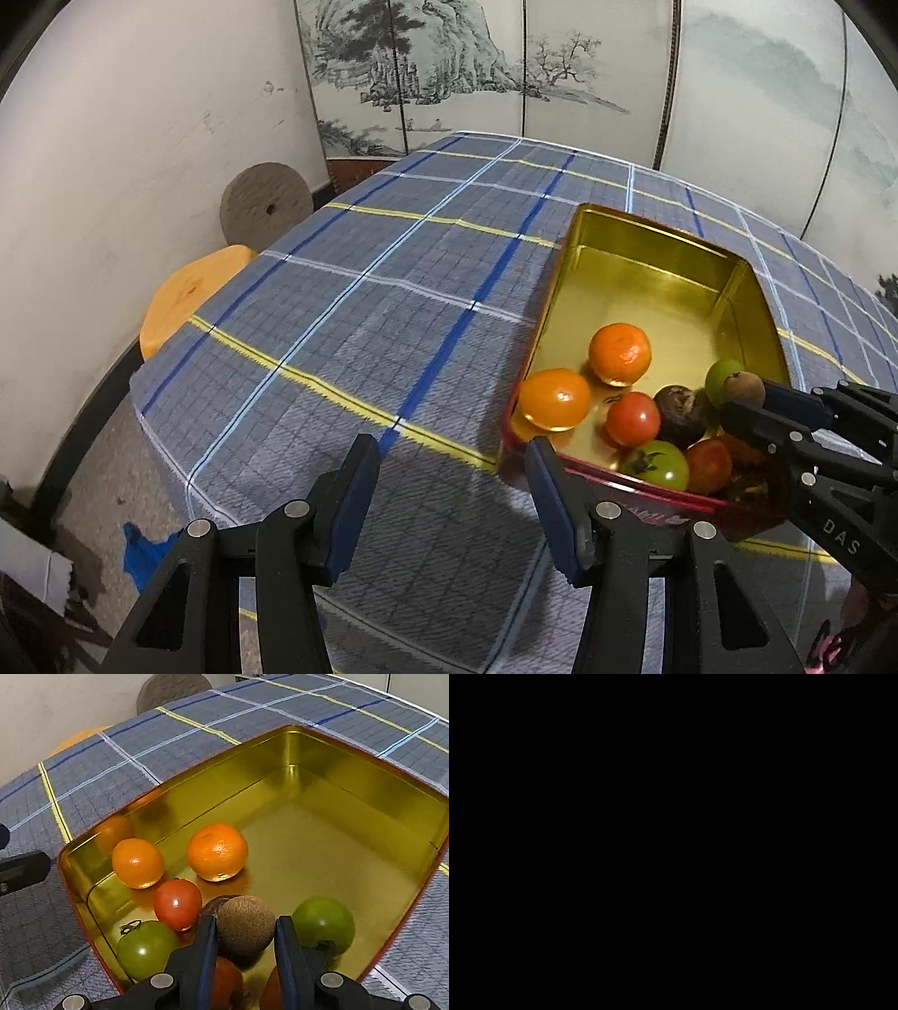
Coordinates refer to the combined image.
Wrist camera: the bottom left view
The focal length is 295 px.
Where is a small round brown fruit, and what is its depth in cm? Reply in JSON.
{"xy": [246, 925], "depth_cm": 10.9}
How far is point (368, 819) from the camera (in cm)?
23.5
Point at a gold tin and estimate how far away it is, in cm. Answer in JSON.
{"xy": [390, 797], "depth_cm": 22.3}
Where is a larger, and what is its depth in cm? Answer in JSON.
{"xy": [218, 852], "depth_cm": 18.3}
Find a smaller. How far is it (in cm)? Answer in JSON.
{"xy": [137, 863], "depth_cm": 18.5}
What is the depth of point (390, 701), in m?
0.442
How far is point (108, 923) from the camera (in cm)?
18.5
